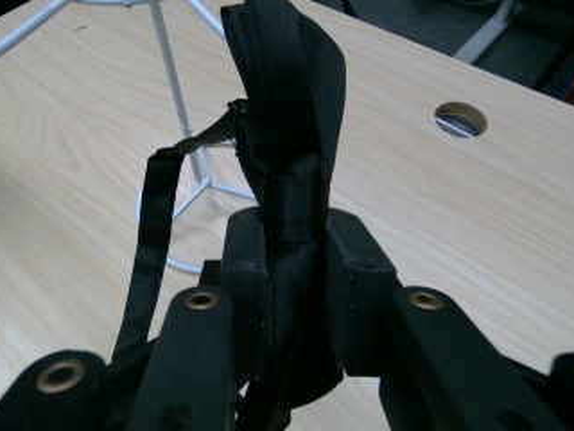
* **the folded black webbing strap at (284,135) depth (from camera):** 88 millimetres
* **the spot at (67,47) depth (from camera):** 444 millimetres
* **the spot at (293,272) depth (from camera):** 88 millimetres
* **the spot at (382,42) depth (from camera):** 451 millimetres
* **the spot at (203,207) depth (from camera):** 332 millimetres
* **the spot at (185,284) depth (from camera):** 296 millimetres
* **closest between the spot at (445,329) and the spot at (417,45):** the spot at (445,329)
